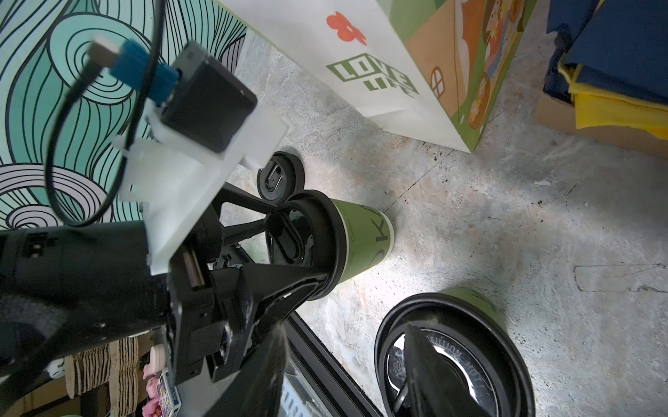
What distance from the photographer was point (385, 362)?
148mm

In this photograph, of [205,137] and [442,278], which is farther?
[442,278]

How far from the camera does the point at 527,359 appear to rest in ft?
0.67

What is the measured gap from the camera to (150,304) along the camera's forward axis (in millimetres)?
114

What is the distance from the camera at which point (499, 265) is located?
0.22 metres

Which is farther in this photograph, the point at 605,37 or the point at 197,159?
the point at 605,37

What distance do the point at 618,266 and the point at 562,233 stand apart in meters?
0.04

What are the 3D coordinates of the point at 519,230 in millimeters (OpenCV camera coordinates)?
(158, 21, 212)

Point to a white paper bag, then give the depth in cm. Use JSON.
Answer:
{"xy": [398, 72], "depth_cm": 13.2}

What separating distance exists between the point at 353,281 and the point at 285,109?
0.957 feet

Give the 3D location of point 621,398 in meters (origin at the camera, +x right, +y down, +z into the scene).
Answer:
(0.203, 0.133, 0.171)

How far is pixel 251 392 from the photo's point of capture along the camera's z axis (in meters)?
0.06

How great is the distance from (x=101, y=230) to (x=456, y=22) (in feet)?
0.68

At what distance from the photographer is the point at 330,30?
12.0 cm

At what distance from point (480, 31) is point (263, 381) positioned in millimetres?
212

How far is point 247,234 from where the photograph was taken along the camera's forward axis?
20.8 cm

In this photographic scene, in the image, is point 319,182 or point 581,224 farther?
point 319,182

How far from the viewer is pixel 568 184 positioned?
19.6 cm
